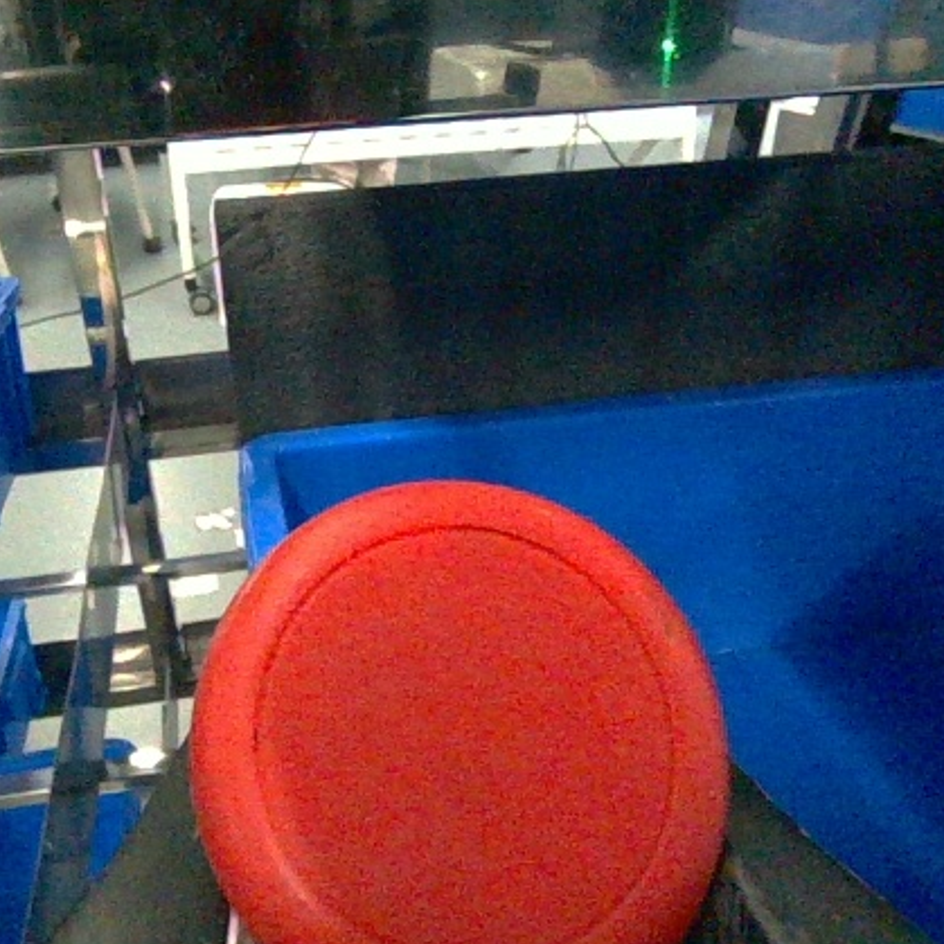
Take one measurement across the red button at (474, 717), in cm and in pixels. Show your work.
Physical span ≈ 3.9 cm
Endpoints: (194, 717), (722, 717)
Span in the image = 722 - 194 = 528 px
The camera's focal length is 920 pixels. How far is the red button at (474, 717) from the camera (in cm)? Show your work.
Distance from the camera = focal length × physical span / span in the image = 920 × 3.9 / 528 = 6.8 cm
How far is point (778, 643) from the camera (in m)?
0.529
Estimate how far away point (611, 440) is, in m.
0.447
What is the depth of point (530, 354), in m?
0.442
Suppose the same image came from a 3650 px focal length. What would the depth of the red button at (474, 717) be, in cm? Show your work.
Distance from the camera = focal length × physical span / span in the image = 3650 × 3.9 / 528 = 27.0 cm
